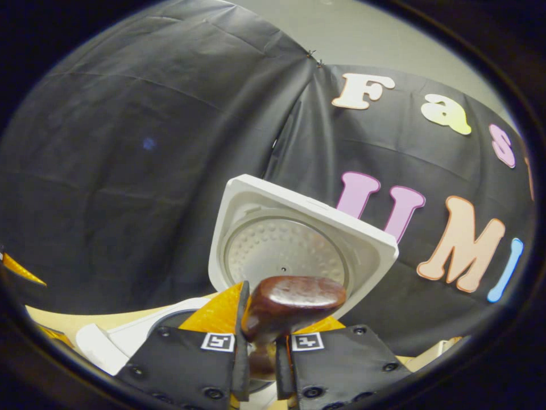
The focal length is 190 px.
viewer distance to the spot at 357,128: 62 centimetres
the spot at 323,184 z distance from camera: 68 centimetres
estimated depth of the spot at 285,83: 77 centimetres
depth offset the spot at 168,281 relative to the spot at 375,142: 16 centimetres
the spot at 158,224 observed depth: 62 centimetres
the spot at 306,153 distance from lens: 75 centimetres
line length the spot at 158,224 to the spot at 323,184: 67 centimetres
